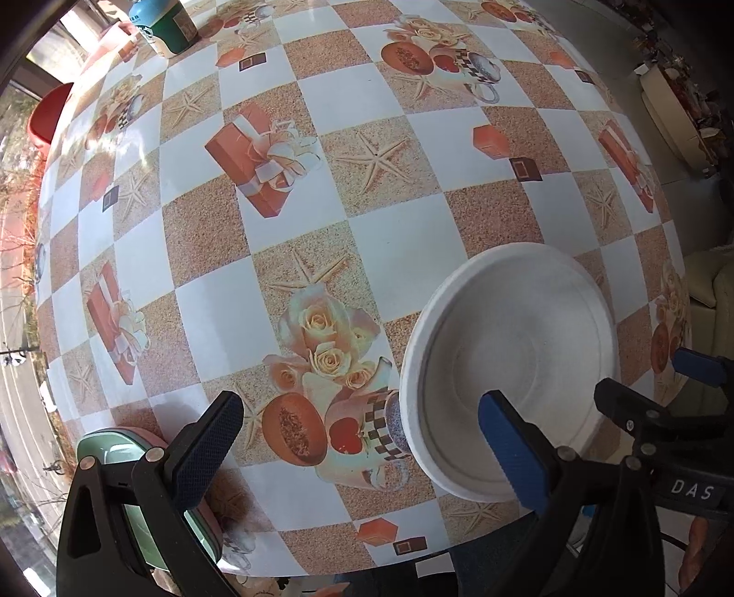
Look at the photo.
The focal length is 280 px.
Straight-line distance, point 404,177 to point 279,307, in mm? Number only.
112
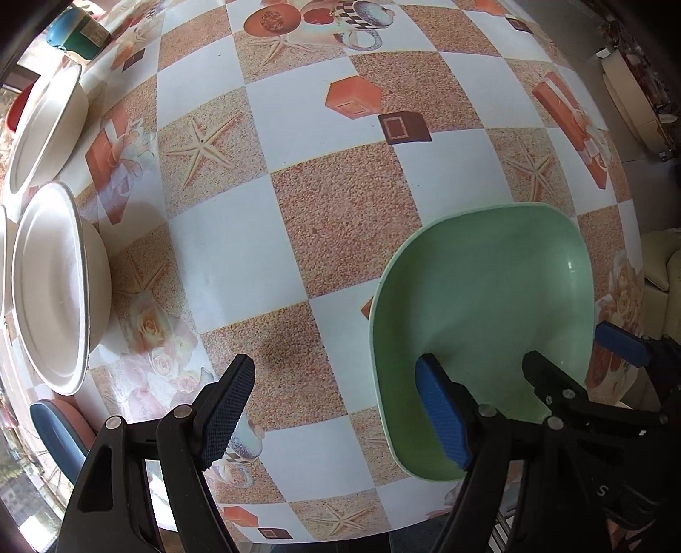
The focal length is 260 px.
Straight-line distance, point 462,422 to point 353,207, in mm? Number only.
118
